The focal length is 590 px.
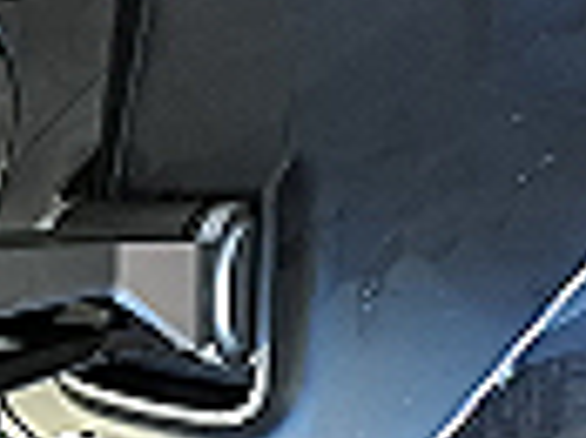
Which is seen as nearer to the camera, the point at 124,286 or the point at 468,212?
the point at 124,286

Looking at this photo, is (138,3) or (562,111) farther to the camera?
(138,3)

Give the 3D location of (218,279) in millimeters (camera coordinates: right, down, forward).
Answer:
(-51, 42, 402)

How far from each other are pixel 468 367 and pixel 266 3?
35.8 cm

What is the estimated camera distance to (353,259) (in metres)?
0.46

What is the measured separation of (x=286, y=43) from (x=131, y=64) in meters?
0.16

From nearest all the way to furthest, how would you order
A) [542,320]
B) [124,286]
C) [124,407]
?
[124,286] < [542,320] < [124,407]

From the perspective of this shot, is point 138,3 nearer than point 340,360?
No

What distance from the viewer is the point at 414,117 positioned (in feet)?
1.50

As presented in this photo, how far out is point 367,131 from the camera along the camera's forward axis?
18.42 inches

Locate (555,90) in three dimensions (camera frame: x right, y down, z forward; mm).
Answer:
(170, -84, 431)

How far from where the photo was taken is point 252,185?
20.54 inches

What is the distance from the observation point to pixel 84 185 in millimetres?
541

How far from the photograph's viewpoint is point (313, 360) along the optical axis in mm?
453

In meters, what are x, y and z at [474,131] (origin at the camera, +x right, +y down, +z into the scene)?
(0.124, -0.060, 0.444)

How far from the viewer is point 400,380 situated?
0.43 meters

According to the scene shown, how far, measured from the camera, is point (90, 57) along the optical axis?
1.868 feet

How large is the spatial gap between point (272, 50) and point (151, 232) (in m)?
0.22

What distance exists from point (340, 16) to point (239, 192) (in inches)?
6.41

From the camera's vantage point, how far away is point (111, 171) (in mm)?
559

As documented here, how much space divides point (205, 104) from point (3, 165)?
0.23 m

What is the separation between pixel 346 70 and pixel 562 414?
46.3 centimetres

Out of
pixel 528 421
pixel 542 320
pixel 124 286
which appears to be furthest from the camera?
pixel 528 421
